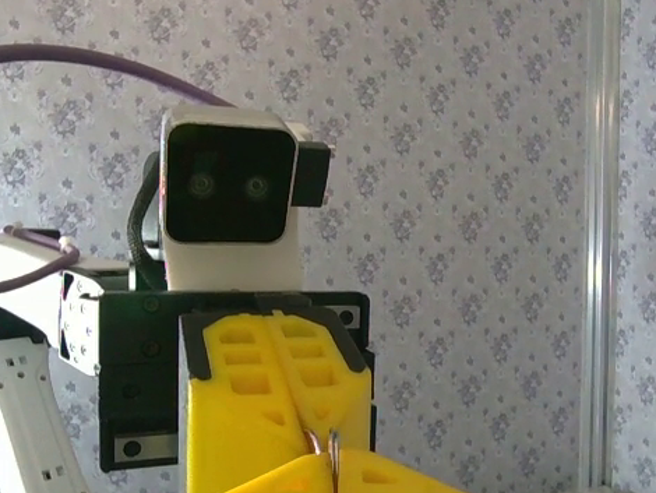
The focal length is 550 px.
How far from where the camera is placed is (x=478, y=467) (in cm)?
85.7

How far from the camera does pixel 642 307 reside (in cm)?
85.2

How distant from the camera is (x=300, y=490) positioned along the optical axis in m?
0.075

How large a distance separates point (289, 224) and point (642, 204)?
83.5cm

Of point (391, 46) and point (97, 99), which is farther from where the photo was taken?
point (391, 46)

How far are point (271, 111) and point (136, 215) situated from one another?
0.506 metres

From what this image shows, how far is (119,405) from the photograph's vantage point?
18.1 cm

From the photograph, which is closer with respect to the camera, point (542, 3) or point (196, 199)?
point (196, 199)

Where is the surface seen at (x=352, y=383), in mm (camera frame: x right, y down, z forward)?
(7, 38, 149)

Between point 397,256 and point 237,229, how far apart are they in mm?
641

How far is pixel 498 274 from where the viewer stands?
2.862ft

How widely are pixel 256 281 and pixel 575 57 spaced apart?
2.942ft

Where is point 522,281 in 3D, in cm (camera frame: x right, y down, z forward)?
(31.7, 5.7, 88.5)

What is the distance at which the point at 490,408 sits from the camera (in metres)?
0.866

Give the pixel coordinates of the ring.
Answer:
(334, 453)

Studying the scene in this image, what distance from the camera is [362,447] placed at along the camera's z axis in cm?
13.6

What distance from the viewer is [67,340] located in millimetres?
316

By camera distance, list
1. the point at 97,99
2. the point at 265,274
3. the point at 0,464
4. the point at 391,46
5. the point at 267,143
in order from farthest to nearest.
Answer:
the point at 391,46 → the point at 97,99 → the point at 0,464 → the point at 265,274 → the point at 267,143
